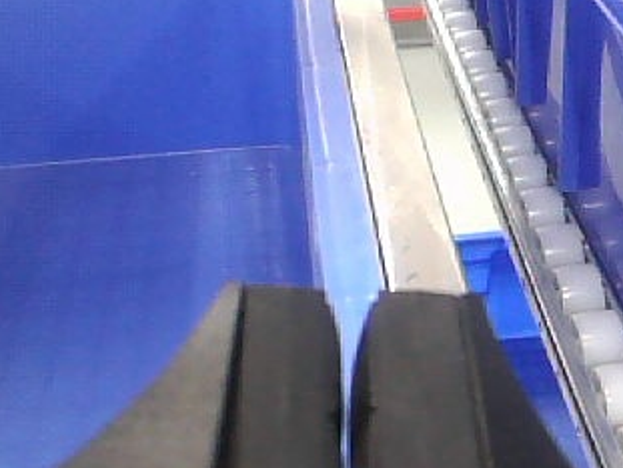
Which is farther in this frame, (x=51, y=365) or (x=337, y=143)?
(x=51, y=365)

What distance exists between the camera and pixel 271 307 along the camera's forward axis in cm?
11.5

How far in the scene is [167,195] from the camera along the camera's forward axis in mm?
556

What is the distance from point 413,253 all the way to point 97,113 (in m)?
0.207

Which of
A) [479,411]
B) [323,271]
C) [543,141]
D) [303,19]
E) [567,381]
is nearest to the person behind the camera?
[479,411]

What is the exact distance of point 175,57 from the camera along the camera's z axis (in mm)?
549

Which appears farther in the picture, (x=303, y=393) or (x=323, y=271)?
(x=323, y=271)

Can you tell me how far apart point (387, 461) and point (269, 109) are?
1.614 feet

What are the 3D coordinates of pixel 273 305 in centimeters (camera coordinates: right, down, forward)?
(-0.4, 0.8, 11.6)

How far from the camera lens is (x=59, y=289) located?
1.651 feet

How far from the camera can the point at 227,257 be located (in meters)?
0.512

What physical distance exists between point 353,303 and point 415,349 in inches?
6.11

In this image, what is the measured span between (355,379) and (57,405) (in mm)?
358

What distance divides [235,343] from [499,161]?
0.522 metres

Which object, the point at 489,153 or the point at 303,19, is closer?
the point at 303,19

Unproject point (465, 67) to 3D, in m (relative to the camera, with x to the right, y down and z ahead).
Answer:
(0.111, -0.120, 0.702)

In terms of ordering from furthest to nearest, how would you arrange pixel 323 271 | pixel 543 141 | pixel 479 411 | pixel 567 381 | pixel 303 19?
pixel 543 141, pixel 567 381, pixel 303 19, pixel 323 271, pixel 479 411

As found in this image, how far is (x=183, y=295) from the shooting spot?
0.493m

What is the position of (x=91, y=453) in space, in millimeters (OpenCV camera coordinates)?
(-19, 19, 88)

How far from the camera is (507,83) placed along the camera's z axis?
2.176 feet

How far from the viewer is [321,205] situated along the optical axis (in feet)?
0.931

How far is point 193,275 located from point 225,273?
0.016m

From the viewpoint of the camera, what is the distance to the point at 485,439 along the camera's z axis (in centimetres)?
9.4
